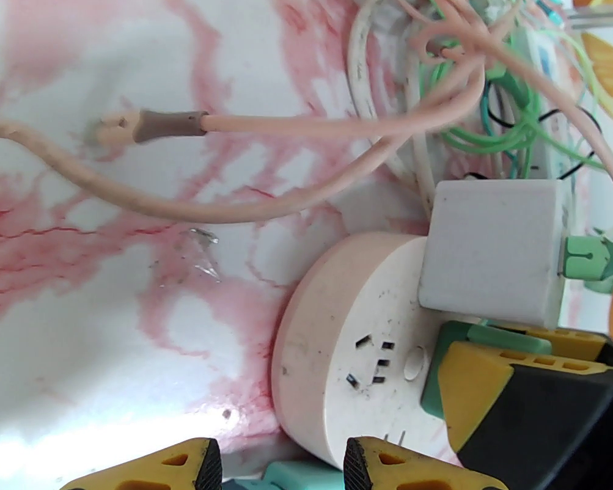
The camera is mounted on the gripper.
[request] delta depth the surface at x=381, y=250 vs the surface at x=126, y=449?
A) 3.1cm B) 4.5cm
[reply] A
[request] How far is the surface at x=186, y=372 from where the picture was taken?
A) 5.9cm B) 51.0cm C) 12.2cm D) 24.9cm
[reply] C
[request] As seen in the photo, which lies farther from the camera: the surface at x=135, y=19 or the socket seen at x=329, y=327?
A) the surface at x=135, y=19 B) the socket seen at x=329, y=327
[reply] B
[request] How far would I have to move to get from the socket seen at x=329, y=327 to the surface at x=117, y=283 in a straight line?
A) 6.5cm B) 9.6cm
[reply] A
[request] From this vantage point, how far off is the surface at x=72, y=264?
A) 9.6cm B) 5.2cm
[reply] A
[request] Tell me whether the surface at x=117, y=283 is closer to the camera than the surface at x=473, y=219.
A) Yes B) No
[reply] A
